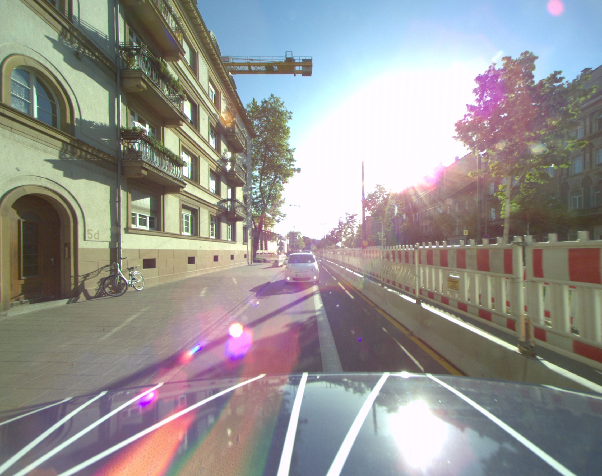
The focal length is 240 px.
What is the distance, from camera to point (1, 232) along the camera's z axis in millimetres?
5466

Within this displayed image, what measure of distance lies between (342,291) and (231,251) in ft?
42.3

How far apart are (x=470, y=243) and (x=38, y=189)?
173ft

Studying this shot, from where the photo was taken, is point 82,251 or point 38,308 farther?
point 82,251

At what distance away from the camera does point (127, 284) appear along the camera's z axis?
8.73 metres

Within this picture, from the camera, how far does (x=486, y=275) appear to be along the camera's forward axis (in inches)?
101

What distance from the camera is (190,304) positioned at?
734 cm

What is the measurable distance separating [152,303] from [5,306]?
2.90 m

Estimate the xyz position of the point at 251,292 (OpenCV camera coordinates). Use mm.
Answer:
(-1974, 2211, 9612)

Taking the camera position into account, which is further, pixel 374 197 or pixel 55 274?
pixel 374 197

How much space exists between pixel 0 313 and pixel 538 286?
9.32 meters

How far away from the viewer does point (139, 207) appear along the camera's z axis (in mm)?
10079

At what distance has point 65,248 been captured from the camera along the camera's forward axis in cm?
685

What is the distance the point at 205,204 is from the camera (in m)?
15.6

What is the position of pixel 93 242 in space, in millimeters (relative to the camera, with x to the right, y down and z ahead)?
(-6491, 145, 7671)

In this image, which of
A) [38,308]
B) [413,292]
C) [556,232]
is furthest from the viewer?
[556,232]

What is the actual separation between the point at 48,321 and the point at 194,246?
8.72 meters

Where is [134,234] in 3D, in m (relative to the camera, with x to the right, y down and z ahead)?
(-6.39, -0.11, 9.38)

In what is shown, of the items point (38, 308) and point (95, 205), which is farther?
point (95, 205)

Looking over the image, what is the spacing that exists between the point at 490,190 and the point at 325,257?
31.5 m

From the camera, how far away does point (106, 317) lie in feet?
19.5

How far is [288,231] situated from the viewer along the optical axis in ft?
186

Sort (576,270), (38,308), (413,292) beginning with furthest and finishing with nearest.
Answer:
(576,270), (38,308), (413,292)
